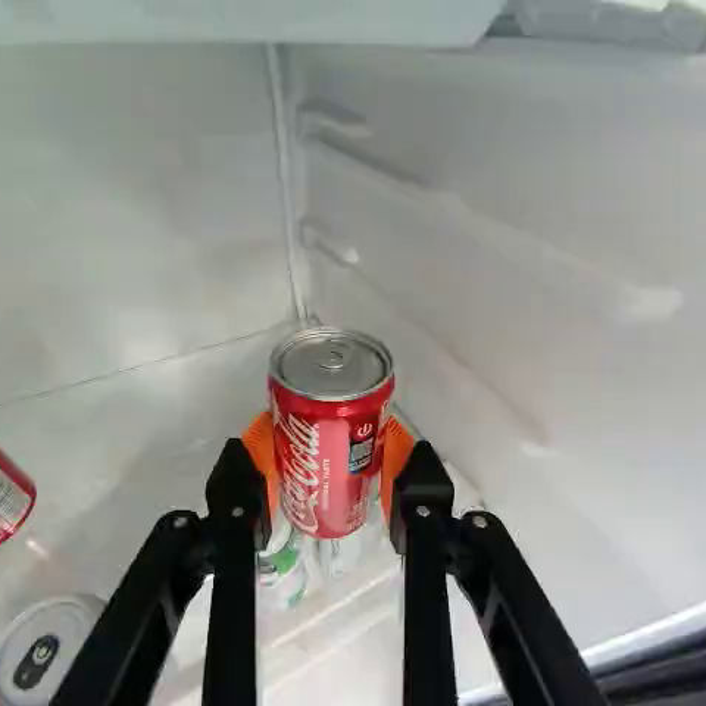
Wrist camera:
- Tell me if the red can at 330,374 would slide into a 2.2 centimeters opening without touching the sides.
a: Yes
b: No
- b
- Looking at this photo, what's the depth of the red can at 330,374?
a: 8.2 centimeters
b: 14.3 centimeters
- b
- how long is the thing, the red can at 330,374
a: 5.7 centimeters
b: 20.3 centimeters
c: 10.7 centimeters
- c
